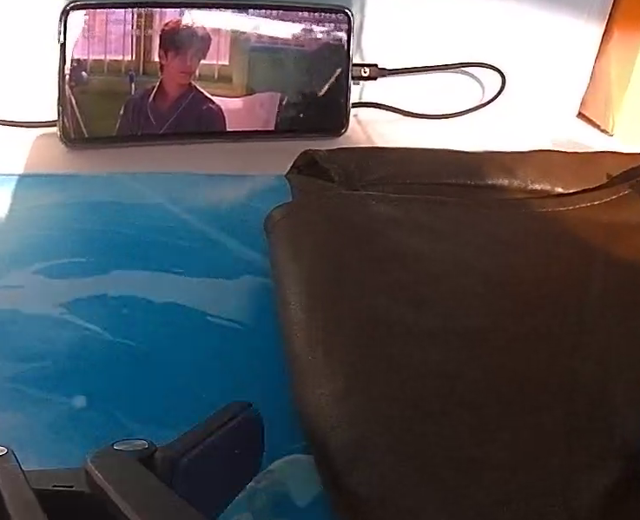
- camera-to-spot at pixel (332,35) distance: 348 mm.
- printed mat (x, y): (20,278)
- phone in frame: Yes.
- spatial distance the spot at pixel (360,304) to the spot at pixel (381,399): 36 mm.
